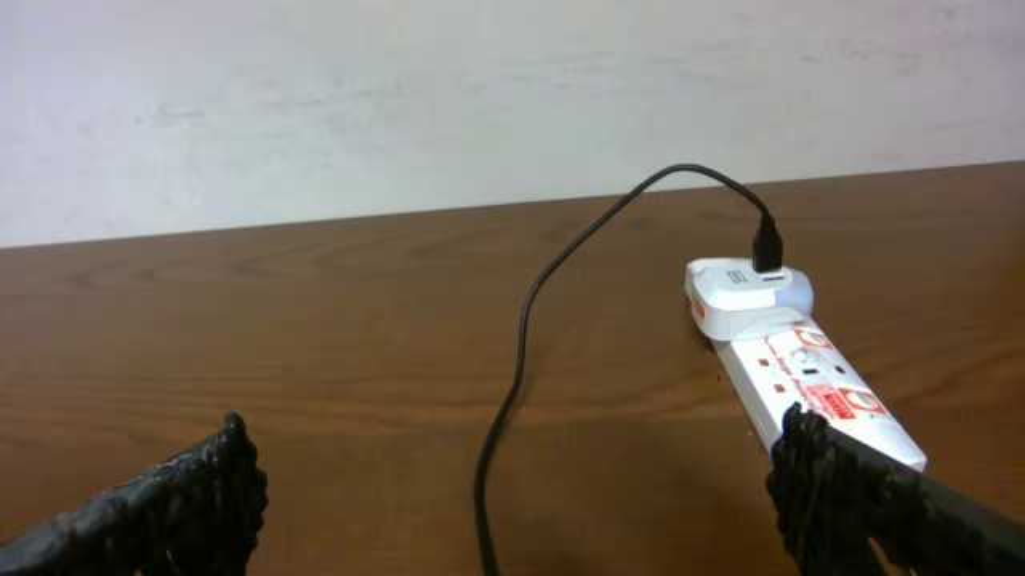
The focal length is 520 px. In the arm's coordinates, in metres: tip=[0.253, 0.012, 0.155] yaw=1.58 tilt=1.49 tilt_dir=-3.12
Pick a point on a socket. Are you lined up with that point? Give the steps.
Socket: pixel (795, 360)
Where the gripper would land if lowered straight down: below the picture
Offset right in the picture ≈ 0.155 m
Offset up in the picture ≈ 0.183 m
Picture right, in the arm's axes = (cos(yaw), sin(yaw)) = (cos(1.58), sin(1.58)) = (-0.009, 1.000)
Picture up, in the arm's axes = (-sin(yaw), cos(yaw)) = (-1.000, -0.009)
Move = offset right · picture right + offset up · picture up = 0.155 · (-0.009, 1.000) + 0.183 · (-1.000, -0.009) = (-0.184, 0.153) m
Target = tip + move = (0.253, 0.012) + (-0.184, 0.153) = (0.069, 0.165) m
Length of the move = √((-0.184)² + 0.153²) = 0.239 m
Lined up (within 0.02 m)? 0.239 ≥ 0.02, so no
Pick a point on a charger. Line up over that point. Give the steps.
Charger: pixel (521, 360)
Where the gripper would land if lowered straight down: below the picture
Offset right in the picture ≈ -0.011 m
Offset up in the picture ≈ 0.227 m
Picture right, in the arm's axes = (cos(yaw), sin(yaw)) = (cos(1.58), sin(1.58)) = (-0.009, 1.000)
Picture up, in the arm's axes = (-sin(yaw), cos(yaw)) = (-1.000, -0.009)
Move = offset right · picture right + offset up · picture up = -0.011 · (-0.009, 1.000) + 0.227 · (-1.000, -0.009) = (-0.227, -0.013) m
Target = tip + move = (0.253, 0.012) + (-0.227, -0.013) = (0.026, -0.001) m
Length of the move = √((-0.227)² + (-0.013)²) = 0.227 m
Lined up to begin with (within 0.02 m)? 0.227 ≥ 0.02, so no
